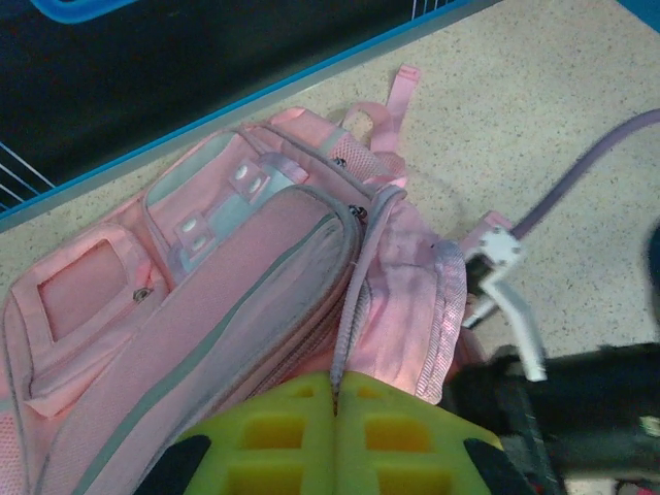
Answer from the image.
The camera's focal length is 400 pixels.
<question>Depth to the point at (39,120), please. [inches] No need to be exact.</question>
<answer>Approx. 16 in</answer>
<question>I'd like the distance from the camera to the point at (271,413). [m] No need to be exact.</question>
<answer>Approx. 0.07 m</answer>
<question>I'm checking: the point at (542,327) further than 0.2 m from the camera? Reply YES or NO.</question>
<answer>YES</answer>
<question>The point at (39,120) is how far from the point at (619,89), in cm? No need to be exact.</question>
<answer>Approx. 63 cm</answer>
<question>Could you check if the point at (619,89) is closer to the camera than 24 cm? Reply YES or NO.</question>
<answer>NO</answer>
